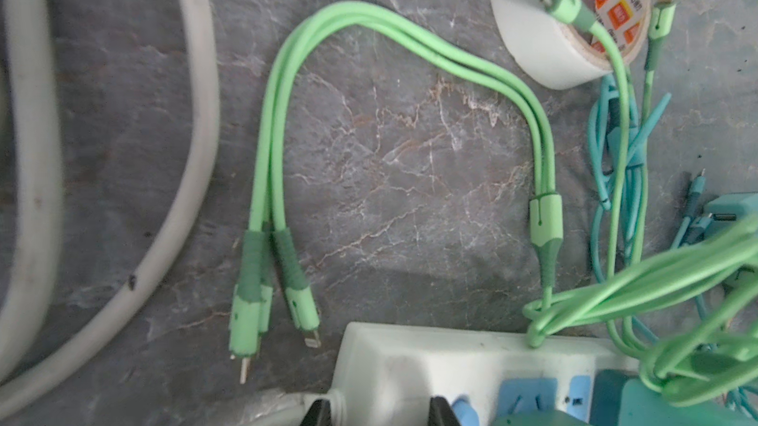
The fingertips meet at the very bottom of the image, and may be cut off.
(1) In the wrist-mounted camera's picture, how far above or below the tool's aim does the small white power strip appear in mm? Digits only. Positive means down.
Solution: -15
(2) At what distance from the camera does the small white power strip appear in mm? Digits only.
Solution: 92
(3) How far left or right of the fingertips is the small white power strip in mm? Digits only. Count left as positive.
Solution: -7
